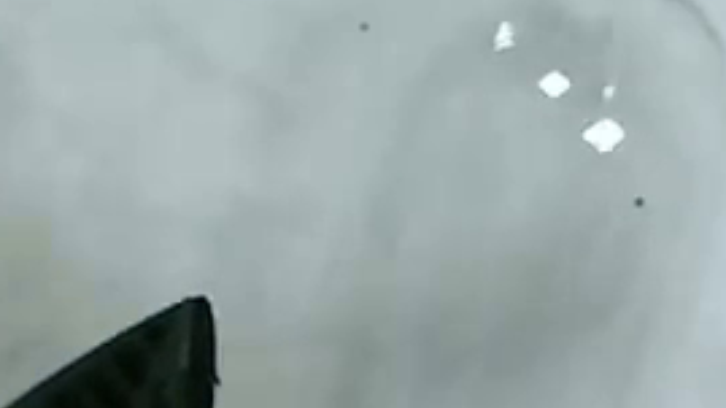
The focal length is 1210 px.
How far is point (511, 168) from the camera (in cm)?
16.6
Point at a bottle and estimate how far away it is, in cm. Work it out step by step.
Pixel: (511, 258)
Edge pixels: (336, 265), (649, 348)
Span in the image = √((649 - 336)² + (348 - 265)²) = 324 px
True span ≈ 4.4 cm
Depth = focal length · true span / span in the image = 1210 · 4.4 / 324 = 16.4 cm
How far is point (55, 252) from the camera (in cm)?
17.9
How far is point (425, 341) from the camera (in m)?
0.17
